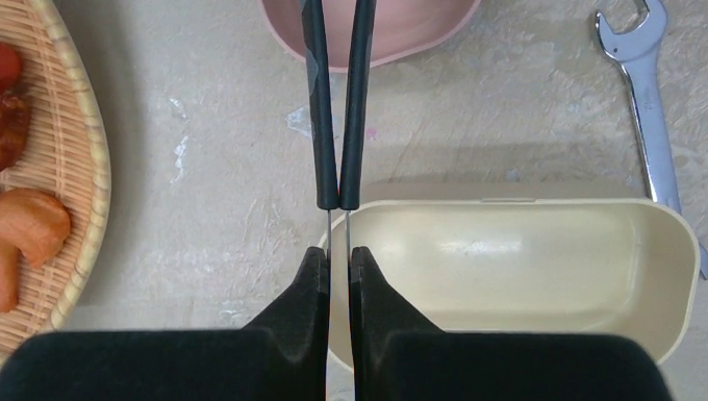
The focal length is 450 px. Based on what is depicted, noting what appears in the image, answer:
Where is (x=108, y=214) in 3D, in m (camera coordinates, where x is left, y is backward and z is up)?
(0.137, -0.249, -0.008)

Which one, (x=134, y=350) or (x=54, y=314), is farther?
(x=54, y=314)

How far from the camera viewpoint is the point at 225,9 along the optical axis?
23.6cm

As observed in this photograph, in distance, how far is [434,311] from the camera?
0.914 ft

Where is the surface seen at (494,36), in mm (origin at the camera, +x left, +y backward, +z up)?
(-73, -235, 86)

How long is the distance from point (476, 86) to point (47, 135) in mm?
239

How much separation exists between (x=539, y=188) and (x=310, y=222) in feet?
0.423

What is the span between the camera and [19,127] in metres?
0.240

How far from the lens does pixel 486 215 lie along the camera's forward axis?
0.850 feet

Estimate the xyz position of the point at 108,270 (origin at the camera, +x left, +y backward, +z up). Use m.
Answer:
(0.155, -0.284, -0.044)

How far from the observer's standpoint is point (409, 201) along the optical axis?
0.217 m

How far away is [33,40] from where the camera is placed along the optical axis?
0.220 metres

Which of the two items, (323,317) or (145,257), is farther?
(145,257)

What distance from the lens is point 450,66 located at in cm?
24.0

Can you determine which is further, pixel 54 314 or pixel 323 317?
pixel 54 314

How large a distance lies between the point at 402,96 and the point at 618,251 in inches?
6.07

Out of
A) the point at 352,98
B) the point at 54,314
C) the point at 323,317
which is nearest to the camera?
the point at 323,317

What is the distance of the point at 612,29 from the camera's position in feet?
0.752

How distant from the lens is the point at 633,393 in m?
0.032

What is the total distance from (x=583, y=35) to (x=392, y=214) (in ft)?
0.453

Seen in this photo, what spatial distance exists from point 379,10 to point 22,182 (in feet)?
0.747

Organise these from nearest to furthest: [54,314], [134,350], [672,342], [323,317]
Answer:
1. [134,350]
2. [323,317]
3. [672,342]
4. [54,314]

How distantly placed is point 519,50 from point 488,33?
0.72 inches
